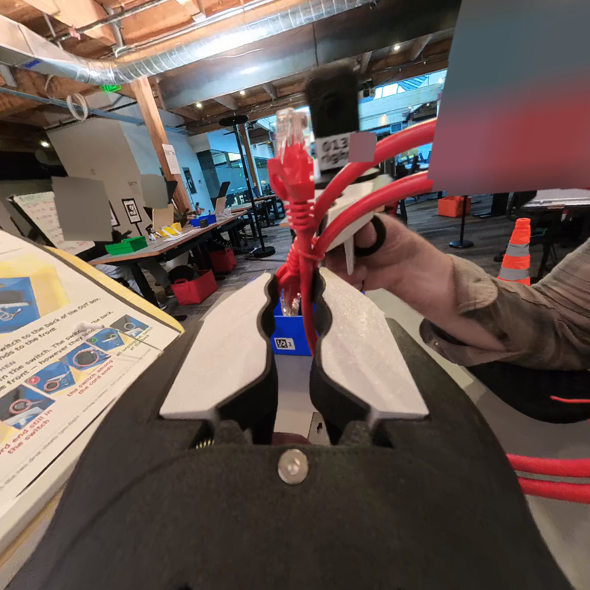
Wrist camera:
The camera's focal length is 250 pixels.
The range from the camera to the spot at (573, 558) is 0.21 metres.
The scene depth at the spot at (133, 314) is 0.31 metres.
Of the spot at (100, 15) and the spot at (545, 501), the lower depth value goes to the spot at (545, 501).
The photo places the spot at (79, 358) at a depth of 0.24 metres.
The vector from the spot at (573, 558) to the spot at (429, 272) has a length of 0.27 metres.
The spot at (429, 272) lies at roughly 0.27 metres from the camera.
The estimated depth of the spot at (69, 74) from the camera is 2.98 metres.
